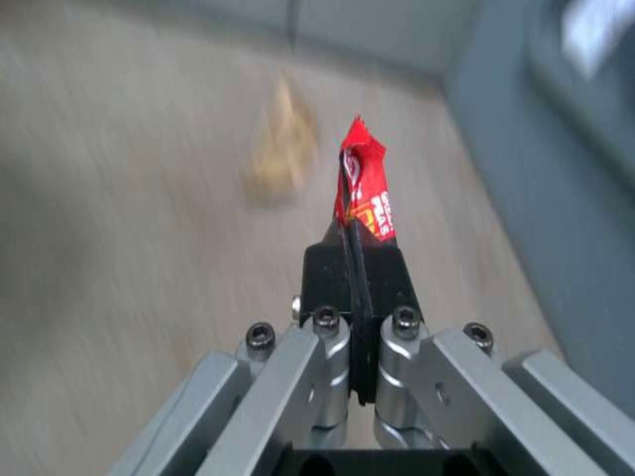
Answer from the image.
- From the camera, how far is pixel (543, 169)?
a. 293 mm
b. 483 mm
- b
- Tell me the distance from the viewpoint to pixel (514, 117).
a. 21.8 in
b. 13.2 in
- a
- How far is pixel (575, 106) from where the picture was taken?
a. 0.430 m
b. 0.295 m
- a
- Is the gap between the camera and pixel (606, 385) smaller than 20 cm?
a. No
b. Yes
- a
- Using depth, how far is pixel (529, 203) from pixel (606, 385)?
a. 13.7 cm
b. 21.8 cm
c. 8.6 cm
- b
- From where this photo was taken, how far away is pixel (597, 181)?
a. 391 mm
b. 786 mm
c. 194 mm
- a
